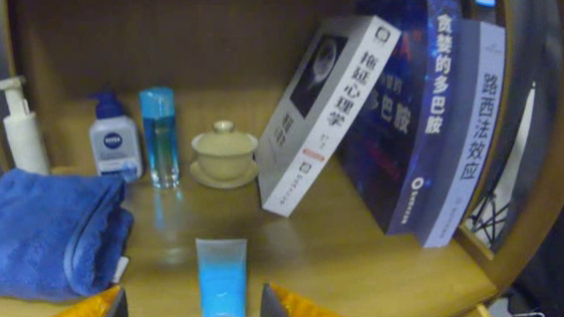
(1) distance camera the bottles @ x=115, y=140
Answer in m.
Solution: The camera is 0.361 m from the bottles @ x=115, y=140.
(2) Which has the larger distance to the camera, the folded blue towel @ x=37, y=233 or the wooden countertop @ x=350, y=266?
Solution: Farther: the wooden countertop
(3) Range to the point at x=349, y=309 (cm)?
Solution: About 23.3 cm.
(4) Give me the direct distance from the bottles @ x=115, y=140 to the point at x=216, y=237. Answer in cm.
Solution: They're about 18.9 cm apart.
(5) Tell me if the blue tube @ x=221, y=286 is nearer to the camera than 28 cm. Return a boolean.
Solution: True
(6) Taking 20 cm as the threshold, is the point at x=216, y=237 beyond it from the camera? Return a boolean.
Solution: True
